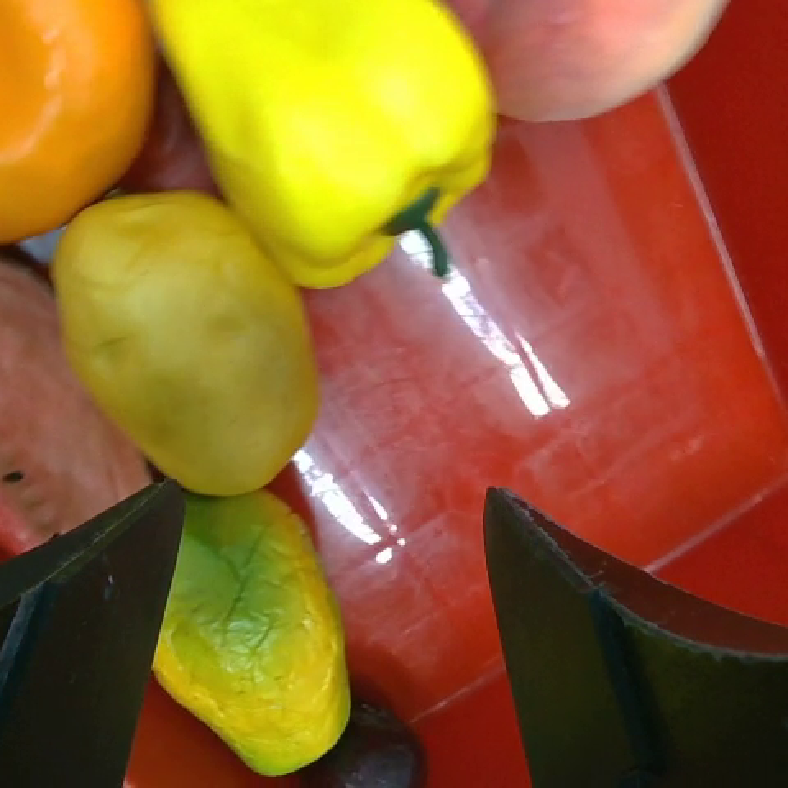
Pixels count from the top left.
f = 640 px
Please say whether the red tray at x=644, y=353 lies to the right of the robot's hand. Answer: Yes
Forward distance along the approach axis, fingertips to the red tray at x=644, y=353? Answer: Roughly 10 cm ahead of the tips.
